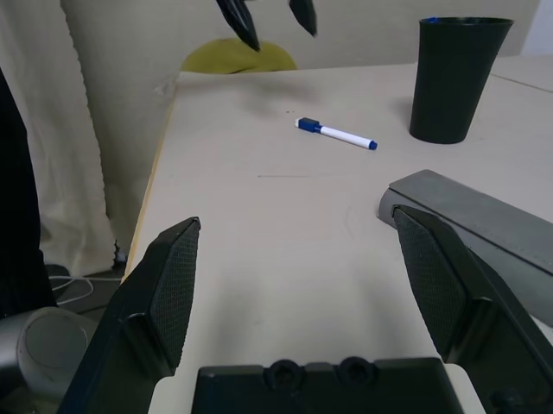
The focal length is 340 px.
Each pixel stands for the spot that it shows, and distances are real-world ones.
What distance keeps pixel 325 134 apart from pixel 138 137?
33.69 inches

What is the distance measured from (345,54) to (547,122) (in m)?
0.769

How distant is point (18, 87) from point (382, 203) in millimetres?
1033

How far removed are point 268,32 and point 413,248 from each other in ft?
3.402

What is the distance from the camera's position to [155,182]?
0.318 meters

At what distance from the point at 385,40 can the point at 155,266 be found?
47.11 inches

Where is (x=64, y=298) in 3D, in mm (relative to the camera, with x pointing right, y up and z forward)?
(-663, -295, 1069)

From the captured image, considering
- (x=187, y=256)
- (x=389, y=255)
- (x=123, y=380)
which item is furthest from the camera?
(x=389, y=255)

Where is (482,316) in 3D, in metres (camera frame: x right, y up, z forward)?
(0.049, -0.026, 0.078)

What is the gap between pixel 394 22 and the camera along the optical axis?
105.3 centimetres

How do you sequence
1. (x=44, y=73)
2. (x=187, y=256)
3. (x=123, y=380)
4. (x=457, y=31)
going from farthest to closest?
1. (x=44, y=73)
2. (x=457, y=31)
3. (x=187, y=256)
4. (x=123, y=380)

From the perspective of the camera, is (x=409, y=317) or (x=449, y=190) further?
(x=449, y=190)

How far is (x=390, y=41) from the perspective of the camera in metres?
1.085

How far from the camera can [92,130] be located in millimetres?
1003

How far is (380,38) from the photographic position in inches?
42.17

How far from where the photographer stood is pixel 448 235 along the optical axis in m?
0.100

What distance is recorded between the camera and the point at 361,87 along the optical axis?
0.578 m

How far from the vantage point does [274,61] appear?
95.3 centimetres

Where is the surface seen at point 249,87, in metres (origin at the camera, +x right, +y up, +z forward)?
(-0.040, 0.208, 0.591)

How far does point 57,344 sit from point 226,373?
344 mm

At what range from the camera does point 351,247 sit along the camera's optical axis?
23.3 centimetres

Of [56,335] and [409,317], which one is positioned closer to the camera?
[409,317]

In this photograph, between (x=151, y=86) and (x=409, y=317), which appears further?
(x=151, y=86)
